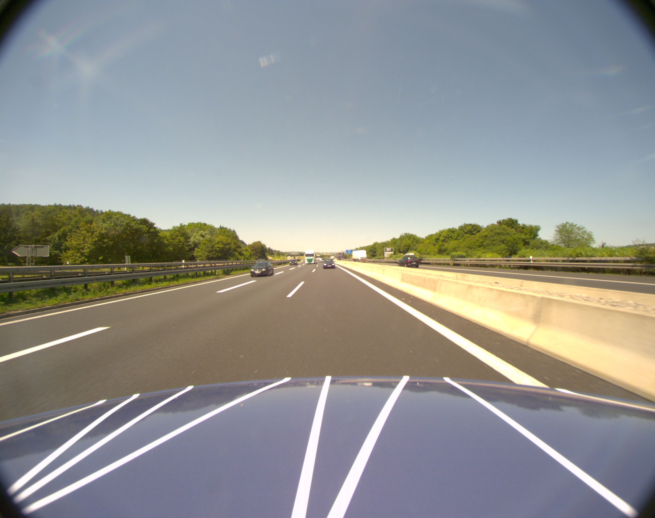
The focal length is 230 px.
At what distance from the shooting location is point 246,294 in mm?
11228

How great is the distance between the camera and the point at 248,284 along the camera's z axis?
1625 cm

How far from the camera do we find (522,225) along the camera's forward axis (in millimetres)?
63169

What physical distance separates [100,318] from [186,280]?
1082 centimetres

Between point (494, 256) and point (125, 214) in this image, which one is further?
point (125, 214)

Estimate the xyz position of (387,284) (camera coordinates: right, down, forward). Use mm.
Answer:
(3143, 1227, 12309)

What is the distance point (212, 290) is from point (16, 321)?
696cm

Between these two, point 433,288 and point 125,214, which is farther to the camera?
point 125,214

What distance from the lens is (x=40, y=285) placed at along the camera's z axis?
8858 millimetres

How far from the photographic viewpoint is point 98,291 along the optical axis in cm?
1097

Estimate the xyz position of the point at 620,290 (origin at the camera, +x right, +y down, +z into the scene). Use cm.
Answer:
(1230, 124, 969)

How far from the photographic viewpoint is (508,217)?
220 ft

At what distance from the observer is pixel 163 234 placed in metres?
46.1

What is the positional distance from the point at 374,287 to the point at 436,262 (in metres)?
32.0

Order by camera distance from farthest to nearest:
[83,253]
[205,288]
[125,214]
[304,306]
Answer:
[125,214] → [83,253] → [205,288] → [304,306]

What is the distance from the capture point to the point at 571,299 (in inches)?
217

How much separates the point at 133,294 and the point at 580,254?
1182 inches

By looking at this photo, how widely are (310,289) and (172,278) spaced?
1192 centimetres

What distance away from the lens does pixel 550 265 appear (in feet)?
63.5

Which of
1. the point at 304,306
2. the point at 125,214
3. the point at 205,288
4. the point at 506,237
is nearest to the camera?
the point at 304,306

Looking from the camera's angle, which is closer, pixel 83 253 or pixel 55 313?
pixel 55 313

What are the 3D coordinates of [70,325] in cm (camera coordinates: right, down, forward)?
(-741, 184, 660)

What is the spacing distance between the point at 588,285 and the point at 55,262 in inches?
4903
